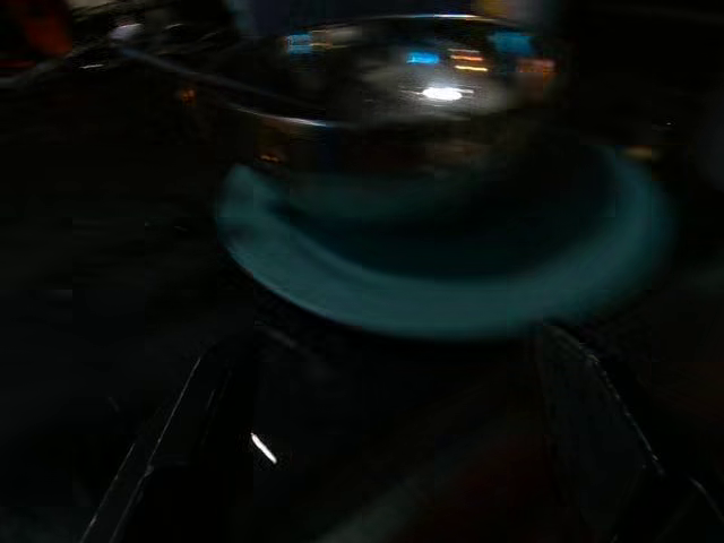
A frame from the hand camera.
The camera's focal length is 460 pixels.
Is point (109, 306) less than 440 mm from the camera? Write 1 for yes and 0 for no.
1
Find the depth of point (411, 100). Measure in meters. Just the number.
0.254
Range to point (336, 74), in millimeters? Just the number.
258
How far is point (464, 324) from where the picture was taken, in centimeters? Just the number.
17.4
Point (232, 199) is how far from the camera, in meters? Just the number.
0.243
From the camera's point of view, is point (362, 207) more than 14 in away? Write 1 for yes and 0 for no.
0
